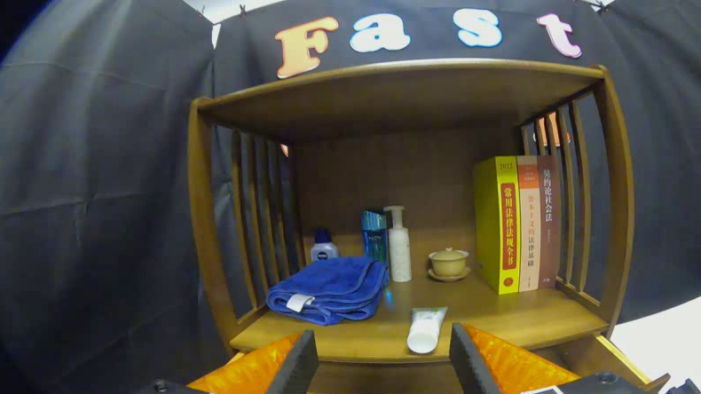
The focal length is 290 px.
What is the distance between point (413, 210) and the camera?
66.6 cm

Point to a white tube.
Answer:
(425, 328)

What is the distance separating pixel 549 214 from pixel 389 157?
386mm

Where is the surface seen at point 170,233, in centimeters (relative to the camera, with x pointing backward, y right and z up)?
(-85.1, -61.8, -12.9)

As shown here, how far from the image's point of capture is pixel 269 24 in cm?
134.2

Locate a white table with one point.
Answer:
(685, 339)

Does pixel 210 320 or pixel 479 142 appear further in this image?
pixel 210 320

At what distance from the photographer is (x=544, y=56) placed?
39.76 inches

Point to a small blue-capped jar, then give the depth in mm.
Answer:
(324, 246), 671 mm

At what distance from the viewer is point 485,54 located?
108.5cm

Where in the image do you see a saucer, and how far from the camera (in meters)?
(449, 276), 0.599 meters

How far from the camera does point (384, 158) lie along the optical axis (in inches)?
26.68

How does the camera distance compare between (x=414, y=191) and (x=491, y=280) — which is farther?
(x=414, y=191)

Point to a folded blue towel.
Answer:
(330, 290)

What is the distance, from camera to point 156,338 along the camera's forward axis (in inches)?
26.35

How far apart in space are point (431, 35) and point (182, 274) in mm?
1537

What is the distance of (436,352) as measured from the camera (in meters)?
0.341

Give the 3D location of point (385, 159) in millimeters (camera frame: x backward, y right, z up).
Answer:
(-677, 81, 103)

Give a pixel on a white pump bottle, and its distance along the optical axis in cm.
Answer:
(398,244), 63.9 cm

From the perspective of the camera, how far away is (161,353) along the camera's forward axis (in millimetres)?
660

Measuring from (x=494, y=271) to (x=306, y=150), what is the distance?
1.786 feet

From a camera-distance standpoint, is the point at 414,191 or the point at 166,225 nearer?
the point at 414,191

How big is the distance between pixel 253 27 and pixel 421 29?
951 mm
